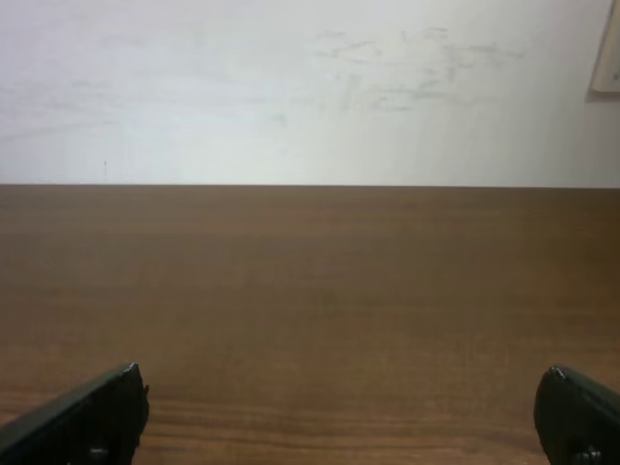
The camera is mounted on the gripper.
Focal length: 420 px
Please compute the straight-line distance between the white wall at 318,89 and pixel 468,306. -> 13.7 inches
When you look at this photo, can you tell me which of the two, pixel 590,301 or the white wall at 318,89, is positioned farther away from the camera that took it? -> The white wall at 318,89
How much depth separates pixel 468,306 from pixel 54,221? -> 7.3 inches
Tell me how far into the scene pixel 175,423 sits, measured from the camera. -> 11.5 inches
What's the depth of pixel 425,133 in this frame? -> 23.0 inches
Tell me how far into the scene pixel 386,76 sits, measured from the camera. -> 21.7 inches
